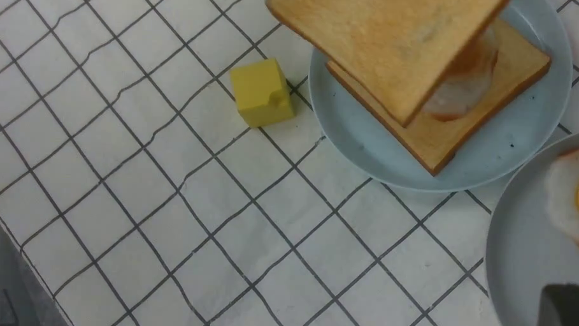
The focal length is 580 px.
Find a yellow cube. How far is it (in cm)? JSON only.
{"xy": [259, 81], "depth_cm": 41.5}
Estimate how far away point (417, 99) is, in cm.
32.1
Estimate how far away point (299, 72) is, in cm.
45.0
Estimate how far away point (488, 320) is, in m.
0.38
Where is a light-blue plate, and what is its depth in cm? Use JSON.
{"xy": [511, 137], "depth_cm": 41.2}
